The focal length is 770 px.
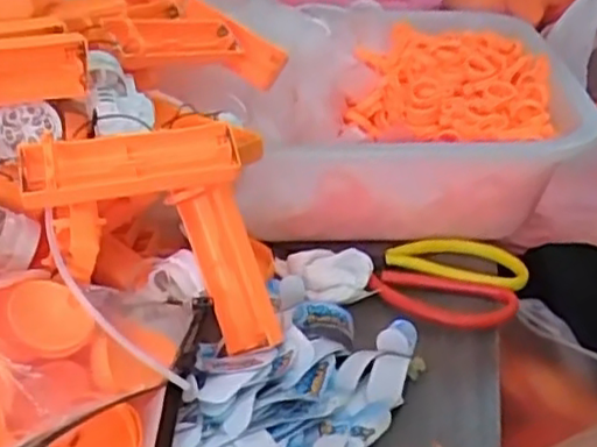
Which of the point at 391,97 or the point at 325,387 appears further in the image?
the point at 391,97

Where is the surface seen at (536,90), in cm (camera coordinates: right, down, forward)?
(16.9, -9.5, 55.1)

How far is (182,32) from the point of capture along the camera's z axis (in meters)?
0.527

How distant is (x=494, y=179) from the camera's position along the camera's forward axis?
0.494 metres

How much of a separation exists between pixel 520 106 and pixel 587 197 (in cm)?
25.5

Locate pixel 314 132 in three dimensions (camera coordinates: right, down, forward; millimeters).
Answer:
(12, -70, 587)

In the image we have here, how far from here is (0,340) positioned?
0.342 metres

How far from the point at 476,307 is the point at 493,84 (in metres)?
0.196

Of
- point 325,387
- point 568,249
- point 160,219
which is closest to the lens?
point 325,387

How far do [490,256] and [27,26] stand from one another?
31.6 cm

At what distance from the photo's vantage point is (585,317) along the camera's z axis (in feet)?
2.384

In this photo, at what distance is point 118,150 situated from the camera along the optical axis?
1.307 ft

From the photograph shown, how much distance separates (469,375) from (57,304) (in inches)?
8.67

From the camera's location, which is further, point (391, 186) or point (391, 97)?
point (391, 97)

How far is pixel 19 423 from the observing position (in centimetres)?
32.7

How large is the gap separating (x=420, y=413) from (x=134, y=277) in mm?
185

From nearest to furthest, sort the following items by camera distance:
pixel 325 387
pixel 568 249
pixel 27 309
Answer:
pixel 27 309 → pixel 325 387 → pixel 568 249

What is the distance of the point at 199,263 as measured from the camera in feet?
1.418

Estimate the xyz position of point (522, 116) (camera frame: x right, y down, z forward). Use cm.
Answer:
(15.7, -7.5, 54.5)

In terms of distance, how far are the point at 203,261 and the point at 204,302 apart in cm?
2.6

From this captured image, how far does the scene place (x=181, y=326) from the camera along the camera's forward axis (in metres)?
0.411

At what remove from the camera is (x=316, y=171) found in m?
0.483

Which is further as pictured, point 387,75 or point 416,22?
point 416,22
